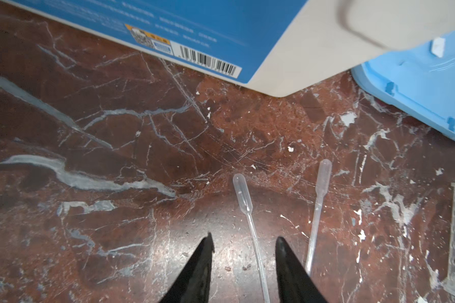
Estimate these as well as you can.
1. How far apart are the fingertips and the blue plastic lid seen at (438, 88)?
30.5 centimeters.
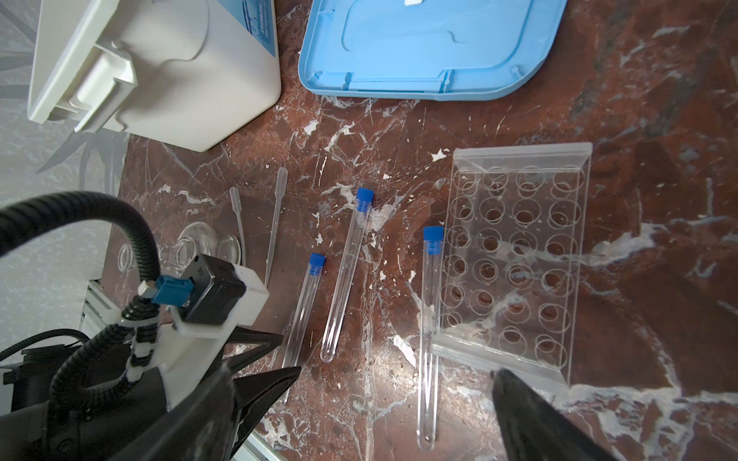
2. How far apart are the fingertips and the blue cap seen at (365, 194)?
17.1 centimeters.
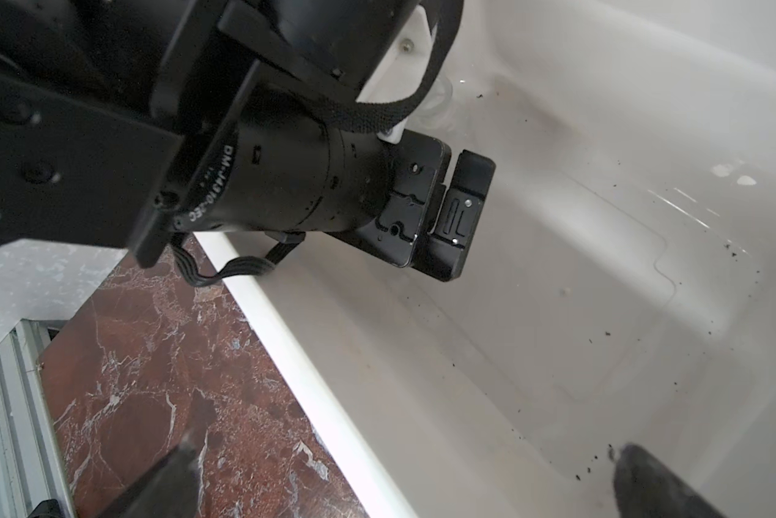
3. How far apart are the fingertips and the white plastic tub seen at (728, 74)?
21.6 centimeters.
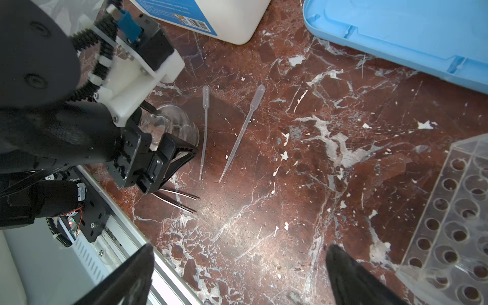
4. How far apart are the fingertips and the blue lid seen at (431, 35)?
27.5 centimeters.
